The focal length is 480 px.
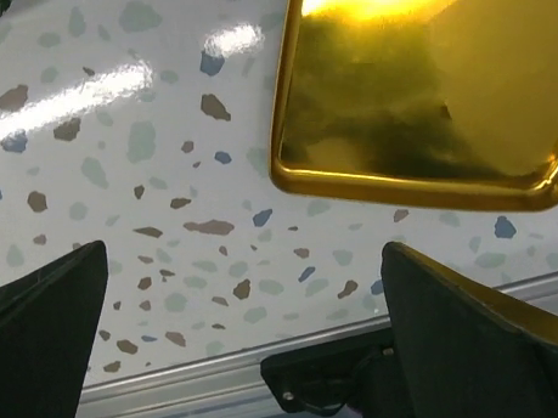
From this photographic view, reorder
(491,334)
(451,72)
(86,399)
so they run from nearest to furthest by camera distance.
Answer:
(491,334) → (451,72) → (86,399)

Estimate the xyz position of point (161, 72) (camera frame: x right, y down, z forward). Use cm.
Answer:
(-6.0, -7.0, 23.8)

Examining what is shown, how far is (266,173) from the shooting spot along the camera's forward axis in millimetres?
279

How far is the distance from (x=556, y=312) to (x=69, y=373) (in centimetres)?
35.6

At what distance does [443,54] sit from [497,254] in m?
0.153

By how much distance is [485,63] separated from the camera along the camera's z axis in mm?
245

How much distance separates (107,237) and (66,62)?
0.116 m

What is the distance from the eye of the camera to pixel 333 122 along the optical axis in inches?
10.18

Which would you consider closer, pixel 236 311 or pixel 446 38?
pixel 446 38

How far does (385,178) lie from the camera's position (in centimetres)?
28.2

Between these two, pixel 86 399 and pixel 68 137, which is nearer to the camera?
pixel 68 137

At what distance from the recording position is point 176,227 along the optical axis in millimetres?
300

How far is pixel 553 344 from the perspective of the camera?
0.074 m

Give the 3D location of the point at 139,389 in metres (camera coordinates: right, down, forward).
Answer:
(-0.119, 0.154, 0.402)

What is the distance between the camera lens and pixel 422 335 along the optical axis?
119 mm

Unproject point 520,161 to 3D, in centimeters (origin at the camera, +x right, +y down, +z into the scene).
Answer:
(13.9, -2.8, 28.2)

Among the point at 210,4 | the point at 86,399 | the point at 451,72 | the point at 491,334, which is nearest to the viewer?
the point at 491,334

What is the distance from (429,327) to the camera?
114 millimetres

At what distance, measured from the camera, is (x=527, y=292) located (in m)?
0.349

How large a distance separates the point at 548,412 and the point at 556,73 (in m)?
0.231

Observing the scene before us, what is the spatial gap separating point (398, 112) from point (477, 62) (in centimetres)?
4.5

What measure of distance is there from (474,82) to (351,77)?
6.4cm
